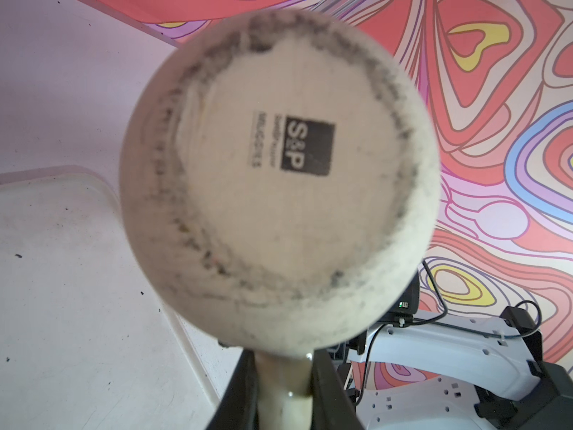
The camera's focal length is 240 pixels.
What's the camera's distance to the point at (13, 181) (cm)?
21.5 cm
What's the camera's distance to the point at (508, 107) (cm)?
50.9 cm
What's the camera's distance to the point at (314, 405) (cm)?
6.1 cm
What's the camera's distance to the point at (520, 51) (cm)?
48.6 cm
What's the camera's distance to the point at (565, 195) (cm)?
50.3 cm
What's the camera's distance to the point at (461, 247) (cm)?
59.3 cm
